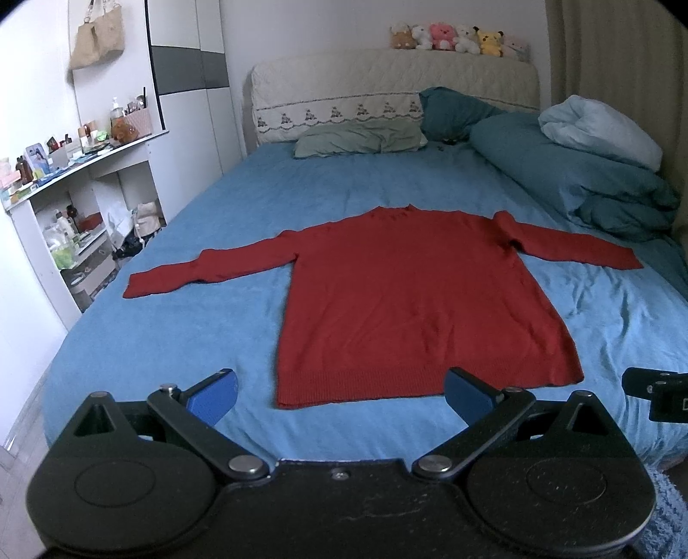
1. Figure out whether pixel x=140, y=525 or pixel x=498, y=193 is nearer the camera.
That's pixel x=140, y=525.
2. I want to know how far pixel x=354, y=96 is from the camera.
It's about 1.584 m away.
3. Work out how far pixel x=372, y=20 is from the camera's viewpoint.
Pixel x=372, y=20 sits about 1.385 m away.
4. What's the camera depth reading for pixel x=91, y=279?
Close to 1.026 m.
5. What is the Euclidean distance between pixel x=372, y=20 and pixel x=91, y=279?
Just about 2.025 m.
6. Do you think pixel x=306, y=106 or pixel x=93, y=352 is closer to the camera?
Pixel x=93, y=352, by the look of it.
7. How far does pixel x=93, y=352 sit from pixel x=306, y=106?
I'd say 1.713 m.
